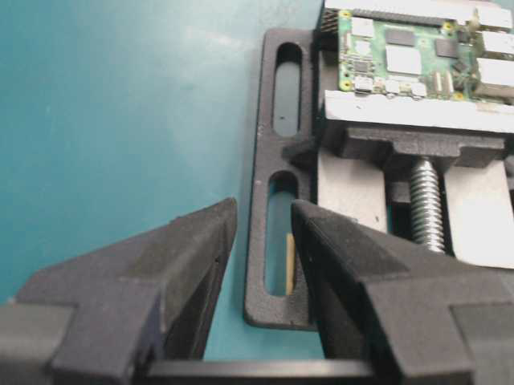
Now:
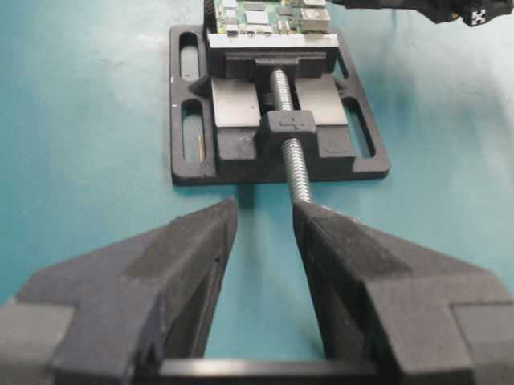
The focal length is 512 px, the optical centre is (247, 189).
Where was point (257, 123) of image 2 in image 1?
hidden
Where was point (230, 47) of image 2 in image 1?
[358, 121]
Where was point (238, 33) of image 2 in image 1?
[371, 92]
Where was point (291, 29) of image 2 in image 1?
[455, 90]
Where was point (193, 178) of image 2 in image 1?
[274, 324]
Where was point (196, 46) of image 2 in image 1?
[299, 65]
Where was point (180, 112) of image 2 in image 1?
[265, 194]
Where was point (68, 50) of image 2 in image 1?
[120, 55]
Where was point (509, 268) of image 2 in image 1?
out of view
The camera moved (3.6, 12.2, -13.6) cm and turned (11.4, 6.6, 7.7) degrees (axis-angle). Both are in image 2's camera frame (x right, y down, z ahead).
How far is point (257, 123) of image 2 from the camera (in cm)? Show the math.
In image 1: hidden, so can't triangulate
Depth ≈ 38.0 cm
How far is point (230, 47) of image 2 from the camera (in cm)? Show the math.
In image 1: (358, 121)
Lens distortion: small
Corrected for the turn = (358, 121) rotated by (-11.4, -6.6, -7.7) degrees = (294, 213)
Parallax in y = 213 - 47 = 166 px
Pixels from centre = 213 - 189 = 24 px
Depth = (focal length × move down - pixels from centre × move ahead) / parallax = (512 × 12.2 - 24 × (-13.6)) / 166 = (6246.4 - (-326.4)) / 166 = 6572.8 / 166 = 39.6 cm
